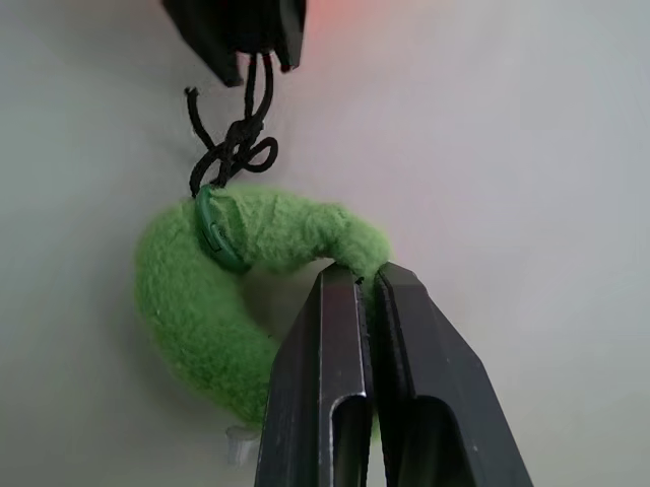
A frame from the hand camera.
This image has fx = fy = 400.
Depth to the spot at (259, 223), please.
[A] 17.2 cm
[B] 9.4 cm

B

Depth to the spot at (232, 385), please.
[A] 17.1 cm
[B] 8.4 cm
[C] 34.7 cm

B

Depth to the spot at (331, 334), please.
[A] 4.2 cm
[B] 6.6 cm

B

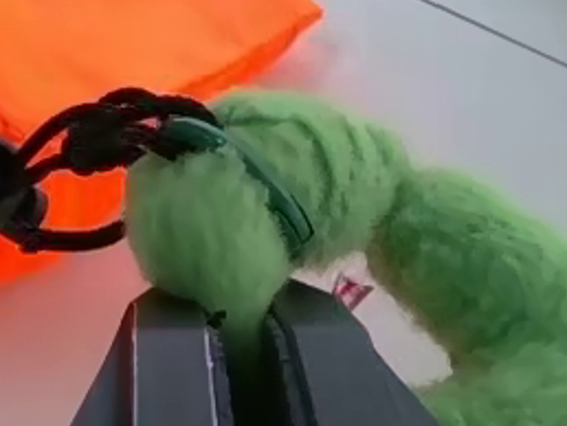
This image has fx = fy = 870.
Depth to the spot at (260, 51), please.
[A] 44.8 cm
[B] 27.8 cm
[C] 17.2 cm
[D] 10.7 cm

B

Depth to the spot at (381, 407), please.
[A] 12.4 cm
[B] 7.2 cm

B

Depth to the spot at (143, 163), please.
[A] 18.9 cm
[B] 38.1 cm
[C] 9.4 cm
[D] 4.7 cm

C

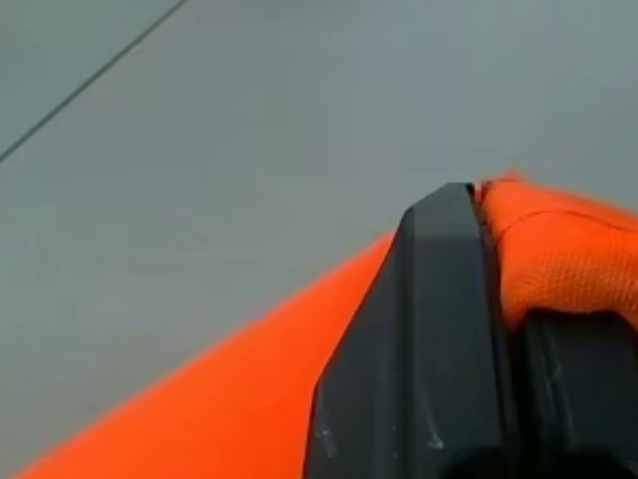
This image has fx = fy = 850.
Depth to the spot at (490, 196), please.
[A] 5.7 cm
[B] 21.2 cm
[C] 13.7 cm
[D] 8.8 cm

D

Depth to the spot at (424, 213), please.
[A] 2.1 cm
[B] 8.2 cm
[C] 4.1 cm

B

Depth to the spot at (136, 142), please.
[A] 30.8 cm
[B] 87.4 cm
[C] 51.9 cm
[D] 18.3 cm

A

